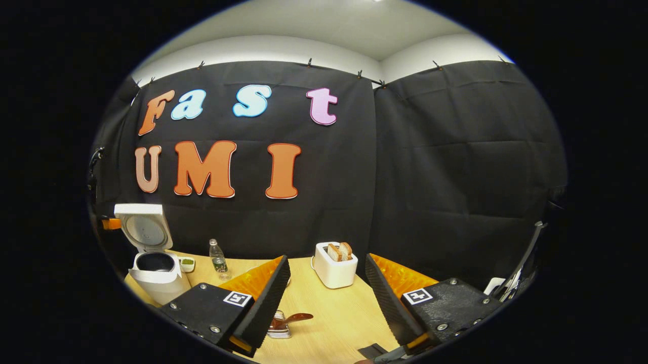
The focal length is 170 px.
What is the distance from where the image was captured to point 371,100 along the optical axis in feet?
3.022

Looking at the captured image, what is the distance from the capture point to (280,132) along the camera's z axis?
2.471 feet

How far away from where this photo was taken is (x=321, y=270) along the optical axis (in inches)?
23.01

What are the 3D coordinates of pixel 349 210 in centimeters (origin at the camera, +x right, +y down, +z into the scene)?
(14.5, 16.1, 92.1)

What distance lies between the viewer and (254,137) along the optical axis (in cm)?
71.1

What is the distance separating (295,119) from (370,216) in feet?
2.552

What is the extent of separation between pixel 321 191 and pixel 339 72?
897mm

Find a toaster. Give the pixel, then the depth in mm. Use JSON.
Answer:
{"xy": [334, 270], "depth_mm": 503}

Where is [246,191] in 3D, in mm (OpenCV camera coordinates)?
(-381, 35, 727)

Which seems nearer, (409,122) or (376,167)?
(409,122)

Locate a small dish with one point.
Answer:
(187, 262)

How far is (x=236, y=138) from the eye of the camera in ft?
2.226

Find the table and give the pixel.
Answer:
(334, 314)

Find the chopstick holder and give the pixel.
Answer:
(278, 328)

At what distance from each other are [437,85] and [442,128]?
30.5 cm

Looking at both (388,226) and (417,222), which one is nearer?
(417,222)

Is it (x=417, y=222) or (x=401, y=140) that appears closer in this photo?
(x=417, y=222)

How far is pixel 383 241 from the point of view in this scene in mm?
848

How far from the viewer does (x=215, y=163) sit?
2.144 ft

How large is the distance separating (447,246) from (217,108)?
1346 millimetres

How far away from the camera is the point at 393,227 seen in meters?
0.805
